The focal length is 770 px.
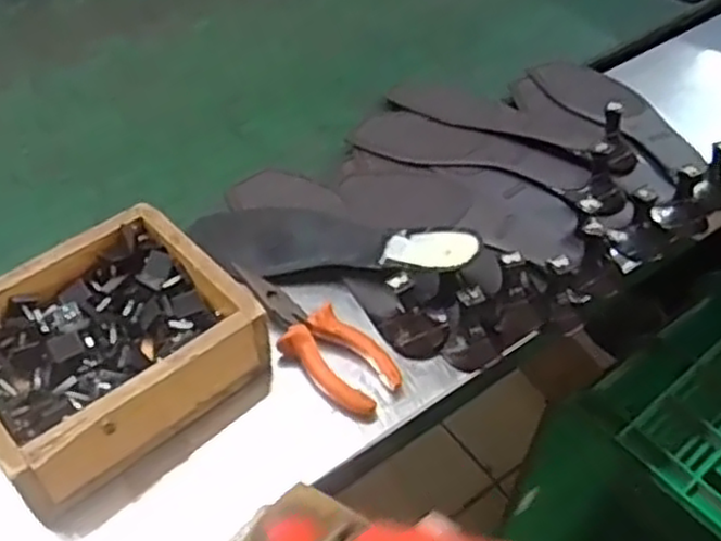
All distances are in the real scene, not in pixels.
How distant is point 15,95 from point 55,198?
0.155 metres

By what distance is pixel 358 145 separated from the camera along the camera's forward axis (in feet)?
2.329

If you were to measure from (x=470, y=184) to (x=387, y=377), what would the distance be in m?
0.206

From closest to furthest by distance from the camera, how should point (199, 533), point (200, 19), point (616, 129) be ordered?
point (199, 533), point (616, 129), point (200, 19)

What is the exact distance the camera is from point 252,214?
0.663m

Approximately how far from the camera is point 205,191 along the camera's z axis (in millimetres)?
694

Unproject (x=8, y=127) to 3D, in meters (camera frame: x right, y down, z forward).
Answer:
(-0.347, -0.141, 0.755)

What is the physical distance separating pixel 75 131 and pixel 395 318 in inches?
15.82

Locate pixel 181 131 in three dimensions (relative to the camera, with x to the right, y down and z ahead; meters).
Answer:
(-0.179, -0.139, 0.768)

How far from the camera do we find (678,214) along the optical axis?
0.644m

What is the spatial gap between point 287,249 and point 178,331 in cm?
12.2

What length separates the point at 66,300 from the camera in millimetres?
545

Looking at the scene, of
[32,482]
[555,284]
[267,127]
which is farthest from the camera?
[267,127]

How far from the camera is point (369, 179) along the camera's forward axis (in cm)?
68.4

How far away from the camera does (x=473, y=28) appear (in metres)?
0.882

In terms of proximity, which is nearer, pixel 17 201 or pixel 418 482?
pixel 17 201

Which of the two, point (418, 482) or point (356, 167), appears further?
point (418, 482)

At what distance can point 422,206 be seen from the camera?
0.655 metres

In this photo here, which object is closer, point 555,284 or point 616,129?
point 555,284

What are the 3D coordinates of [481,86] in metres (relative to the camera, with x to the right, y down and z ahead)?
(0.125, -0.189, 0.788)

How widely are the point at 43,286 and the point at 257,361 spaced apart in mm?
161

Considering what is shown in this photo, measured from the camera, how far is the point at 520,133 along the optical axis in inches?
28.71

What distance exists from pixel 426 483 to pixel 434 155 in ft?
2.789
